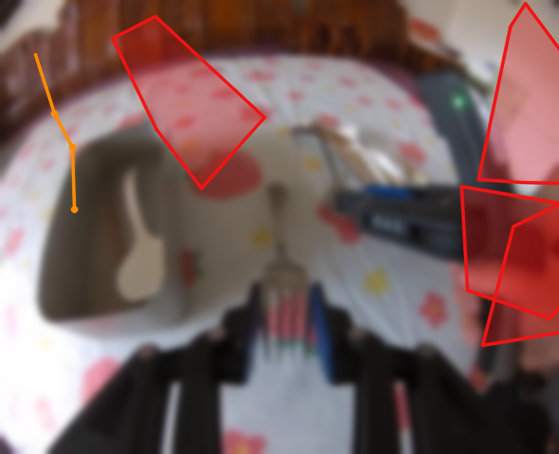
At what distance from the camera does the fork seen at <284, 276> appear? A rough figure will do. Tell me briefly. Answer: About 13 cm.
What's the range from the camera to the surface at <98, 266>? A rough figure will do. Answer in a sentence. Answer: I'd say 17 cm.
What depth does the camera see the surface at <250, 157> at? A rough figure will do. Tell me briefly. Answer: Estimated at 26 cm.
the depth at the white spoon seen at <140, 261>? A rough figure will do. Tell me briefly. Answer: Estimated at 16 cm.
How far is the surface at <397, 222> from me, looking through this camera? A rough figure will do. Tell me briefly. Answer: Roughly 12 cm from the viewpoint.
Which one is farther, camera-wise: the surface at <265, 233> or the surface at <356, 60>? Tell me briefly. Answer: Looks like the surface at <356, 60>.
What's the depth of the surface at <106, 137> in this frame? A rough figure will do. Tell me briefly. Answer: Approximately 20 cm.
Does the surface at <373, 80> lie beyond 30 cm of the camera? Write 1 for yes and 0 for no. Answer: 1
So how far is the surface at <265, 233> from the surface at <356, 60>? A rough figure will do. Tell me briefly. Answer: Roughly 84 cm in a straight line.
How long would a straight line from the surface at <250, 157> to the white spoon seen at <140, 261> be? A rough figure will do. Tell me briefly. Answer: Just about 16 cm.
